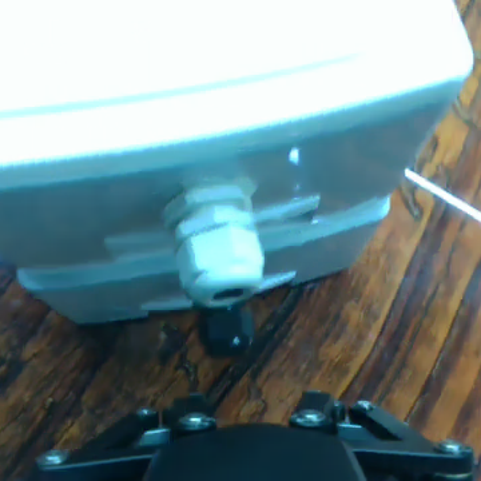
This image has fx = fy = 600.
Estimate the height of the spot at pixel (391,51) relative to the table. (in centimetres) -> 19.6 centimeters
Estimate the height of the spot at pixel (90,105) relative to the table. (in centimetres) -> 19.6 centimeters
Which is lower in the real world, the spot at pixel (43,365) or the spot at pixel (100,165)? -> the spot at pixel (43,365)
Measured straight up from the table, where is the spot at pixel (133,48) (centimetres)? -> 19.7 centimeters
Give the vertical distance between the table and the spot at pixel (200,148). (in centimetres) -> 19.0 centimeters
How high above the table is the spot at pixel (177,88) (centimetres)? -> 19.7 centimeters
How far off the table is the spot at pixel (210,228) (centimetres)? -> 16.7 centimeters
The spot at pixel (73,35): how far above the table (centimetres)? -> 19.7 centimeters
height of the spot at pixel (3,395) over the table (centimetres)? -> 0.0 centimeters
